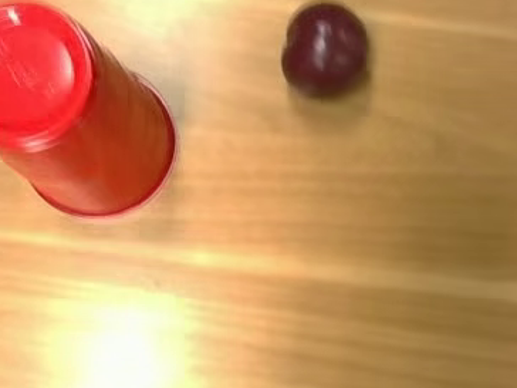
Q1. Need depth of the small dark purple ball at 325,50 from the camera. Roughly is fine.
A1. 30 cm

Q2. What's the grasp width for the small dark purple ball at 325,50? Roughly is fine.
A2. 5 cm

